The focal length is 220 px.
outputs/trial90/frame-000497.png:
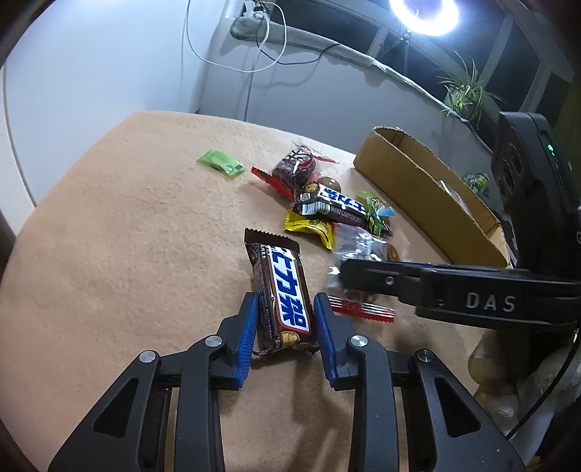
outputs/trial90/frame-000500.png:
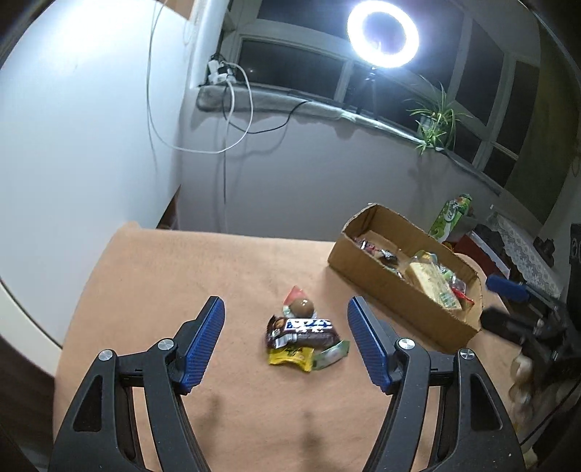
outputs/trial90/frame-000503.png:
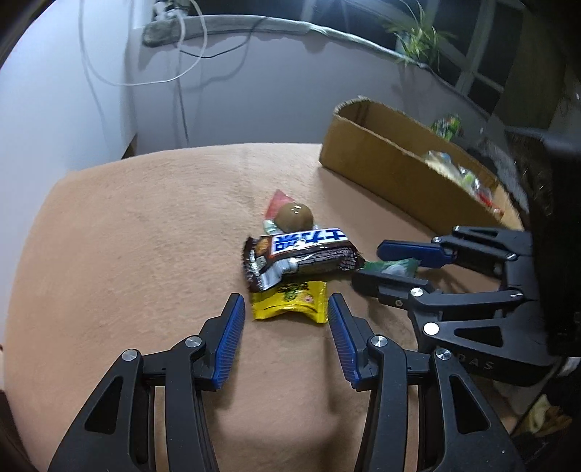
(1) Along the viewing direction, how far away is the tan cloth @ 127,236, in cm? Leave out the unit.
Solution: 13.7
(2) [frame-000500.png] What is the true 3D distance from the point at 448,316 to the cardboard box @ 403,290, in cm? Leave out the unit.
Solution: 7.3
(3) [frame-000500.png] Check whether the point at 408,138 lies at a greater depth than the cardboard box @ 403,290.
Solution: Yes.
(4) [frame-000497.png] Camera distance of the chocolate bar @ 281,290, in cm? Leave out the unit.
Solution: 11.2
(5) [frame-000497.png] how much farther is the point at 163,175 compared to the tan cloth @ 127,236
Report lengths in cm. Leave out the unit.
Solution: 4.6
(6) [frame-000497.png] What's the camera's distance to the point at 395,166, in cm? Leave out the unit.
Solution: 23.7
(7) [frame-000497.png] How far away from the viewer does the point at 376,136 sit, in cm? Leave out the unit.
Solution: 24.0
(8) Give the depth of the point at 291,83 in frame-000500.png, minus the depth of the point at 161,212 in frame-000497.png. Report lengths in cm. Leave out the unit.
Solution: 97.8
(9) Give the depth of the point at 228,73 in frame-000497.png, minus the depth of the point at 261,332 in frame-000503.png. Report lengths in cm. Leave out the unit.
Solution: 39.3
